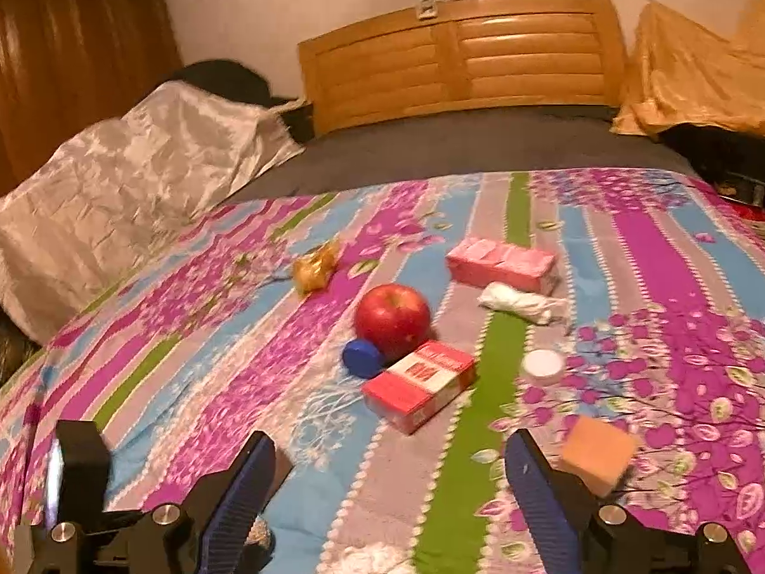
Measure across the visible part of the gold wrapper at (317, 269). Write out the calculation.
Physical size ≈ 7.5 cm
Endpoints: (293, 284), (337, 258)
Size in the image = √((337 − 293)² + (284 − 258)²) = 51 px
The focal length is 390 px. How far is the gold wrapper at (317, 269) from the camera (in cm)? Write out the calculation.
Distance = focal length × physical size / size in the image = 390 × 7.5 / 51 = 57.4 cm
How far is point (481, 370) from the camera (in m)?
0.349
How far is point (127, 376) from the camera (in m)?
0.472
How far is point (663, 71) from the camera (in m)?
0.821
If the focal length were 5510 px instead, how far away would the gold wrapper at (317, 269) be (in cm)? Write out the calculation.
Distance = focal length × physical size / size in the image = 5510 × 7.5 / 51 = 810.3 cm
